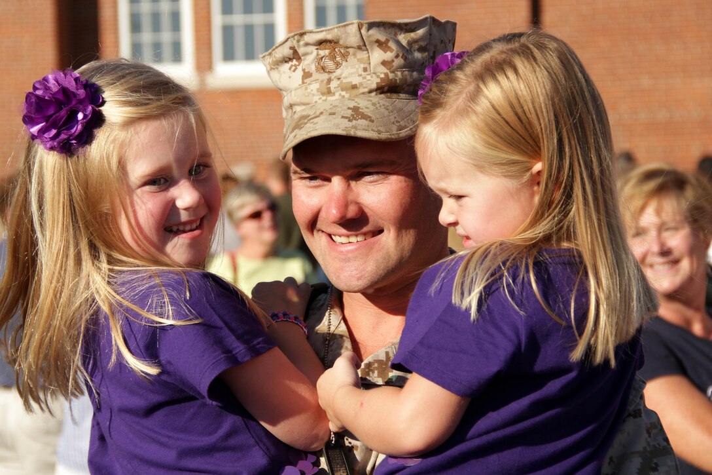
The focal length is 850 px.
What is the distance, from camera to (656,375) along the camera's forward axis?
3193mm

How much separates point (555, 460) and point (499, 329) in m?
0.37

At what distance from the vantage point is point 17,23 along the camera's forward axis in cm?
1220

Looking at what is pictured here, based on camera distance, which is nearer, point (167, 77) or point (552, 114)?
point (552, 114)

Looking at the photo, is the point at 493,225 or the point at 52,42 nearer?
the point at 493,225

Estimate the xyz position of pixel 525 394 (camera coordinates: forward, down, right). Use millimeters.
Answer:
(1811, 336, 362)

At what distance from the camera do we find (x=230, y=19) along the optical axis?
1262 centimetres

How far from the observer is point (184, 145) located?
229 cm

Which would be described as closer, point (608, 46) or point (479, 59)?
point (479, 59)

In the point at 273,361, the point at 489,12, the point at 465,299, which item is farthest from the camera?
the point at 489,12

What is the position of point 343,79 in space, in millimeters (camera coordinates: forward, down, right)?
(2463, -459, -37)

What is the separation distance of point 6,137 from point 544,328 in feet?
39.2

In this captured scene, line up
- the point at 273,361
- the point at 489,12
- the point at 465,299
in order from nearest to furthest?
the point at 465,299 < the point at 273,361 < the point at 489,12

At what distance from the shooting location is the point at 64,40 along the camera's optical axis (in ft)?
40.8

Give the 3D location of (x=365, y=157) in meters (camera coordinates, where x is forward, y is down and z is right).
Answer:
(2.40, -0.23, 0.03)

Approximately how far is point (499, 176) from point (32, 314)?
132cm

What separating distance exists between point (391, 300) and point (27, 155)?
114 cm

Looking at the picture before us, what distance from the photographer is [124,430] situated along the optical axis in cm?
215

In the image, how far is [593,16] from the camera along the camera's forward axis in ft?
37.7

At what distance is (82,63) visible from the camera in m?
11.8

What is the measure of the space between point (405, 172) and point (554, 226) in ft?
2.13

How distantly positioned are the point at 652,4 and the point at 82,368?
36.2ft

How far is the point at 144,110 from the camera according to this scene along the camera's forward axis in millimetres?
2254
